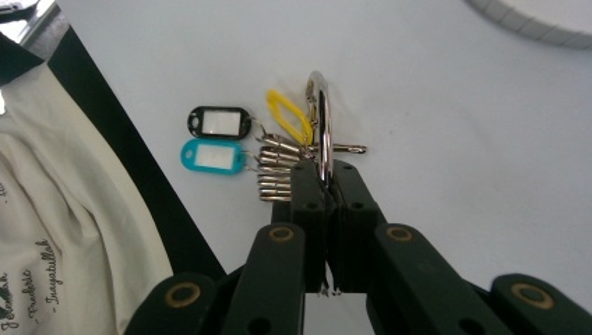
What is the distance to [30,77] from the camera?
0.345 meters

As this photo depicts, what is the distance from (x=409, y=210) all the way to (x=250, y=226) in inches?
3.95

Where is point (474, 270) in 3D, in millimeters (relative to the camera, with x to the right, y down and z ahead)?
(97, 56, 164)

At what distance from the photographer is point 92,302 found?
275mm

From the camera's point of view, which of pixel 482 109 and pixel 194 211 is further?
pixel 194 211

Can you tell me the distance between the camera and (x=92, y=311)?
0.902ft

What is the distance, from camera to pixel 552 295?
0.176 feet

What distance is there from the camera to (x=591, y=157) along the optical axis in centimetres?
14.8

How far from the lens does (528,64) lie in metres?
0.153

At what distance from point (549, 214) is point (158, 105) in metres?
0.247

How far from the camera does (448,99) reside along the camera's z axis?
16.4 cm

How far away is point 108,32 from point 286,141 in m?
0.167

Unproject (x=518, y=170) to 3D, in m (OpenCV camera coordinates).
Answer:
(0.116, 0.002, 0.156)

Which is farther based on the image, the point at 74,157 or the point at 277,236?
the point at 74,157

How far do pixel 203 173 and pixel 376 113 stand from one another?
121 millimetres

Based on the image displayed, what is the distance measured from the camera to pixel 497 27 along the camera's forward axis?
156 millimetres

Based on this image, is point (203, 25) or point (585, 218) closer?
point (585, 218)

